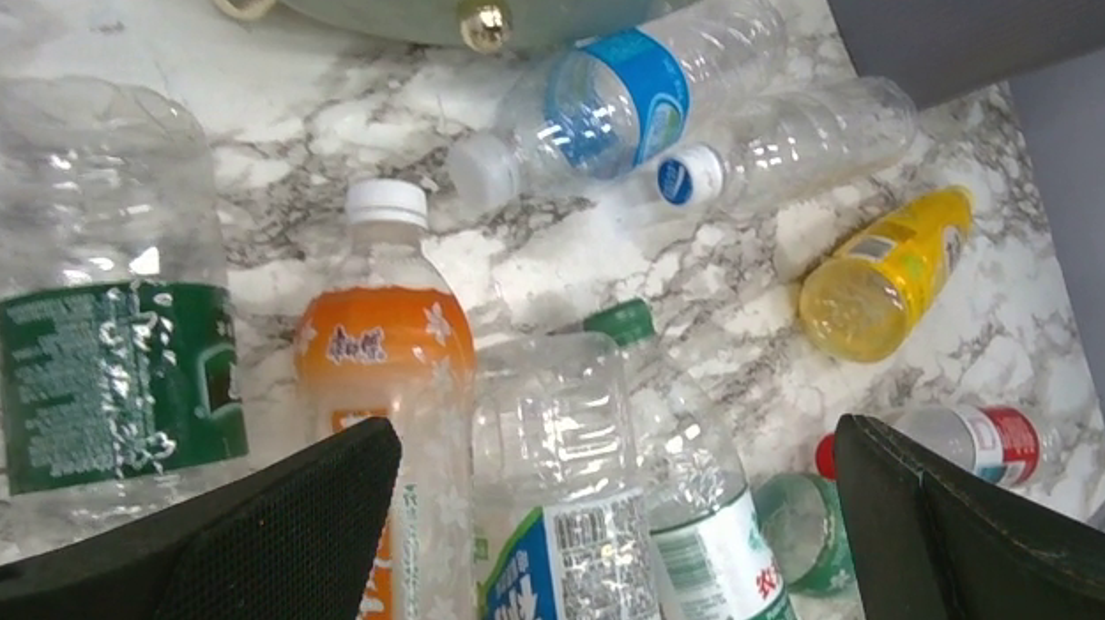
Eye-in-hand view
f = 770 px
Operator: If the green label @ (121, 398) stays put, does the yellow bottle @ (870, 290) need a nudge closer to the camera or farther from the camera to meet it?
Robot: Closer
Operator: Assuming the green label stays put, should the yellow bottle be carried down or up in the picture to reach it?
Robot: Down
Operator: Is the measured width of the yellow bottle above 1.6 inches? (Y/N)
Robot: Y
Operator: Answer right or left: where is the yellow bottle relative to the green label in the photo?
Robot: Right
